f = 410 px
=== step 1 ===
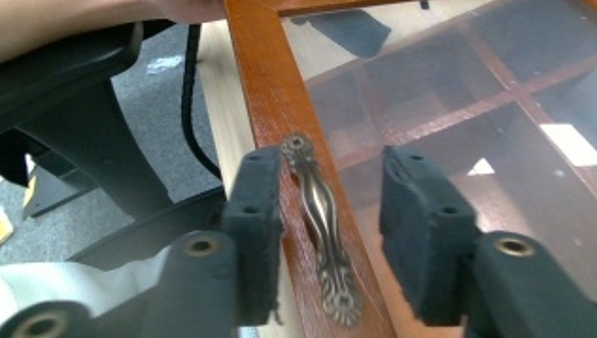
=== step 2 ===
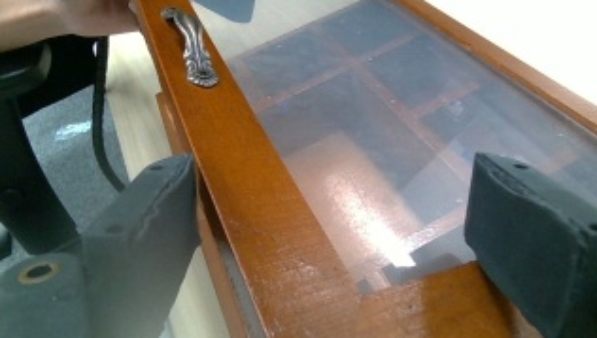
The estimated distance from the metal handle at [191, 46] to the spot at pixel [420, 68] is 5.3 inches.
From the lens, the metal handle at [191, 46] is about 6.7 inches away.
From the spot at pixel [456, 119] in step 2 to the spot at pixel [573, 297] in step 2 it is 5.7 inches.
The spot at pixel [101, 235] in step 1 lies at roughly 49.2 inches from the camera.
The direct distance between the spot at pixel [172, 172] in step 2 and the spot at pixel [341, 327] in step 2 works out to 1.9 inches.
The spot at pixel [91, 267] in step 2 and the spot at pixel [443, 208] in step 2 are 4.9 inches apart.
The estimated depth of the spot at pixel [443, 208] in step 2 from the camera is 6.1 inches.
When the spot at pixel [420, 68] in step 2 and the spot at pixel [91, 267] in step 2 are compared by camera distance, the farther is the spot at pixel [420, 68] in step 2.
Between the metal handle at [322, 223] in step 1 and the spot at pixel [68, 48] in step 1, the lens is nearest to the metal handle at [322, 223] in step 1.
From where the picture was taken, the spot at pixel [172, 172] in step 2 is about 3.5 inches away.
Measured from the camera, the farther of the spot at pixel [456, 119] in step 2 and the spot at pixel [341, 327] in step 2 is the spot at pixel [456, 119] in step 2.
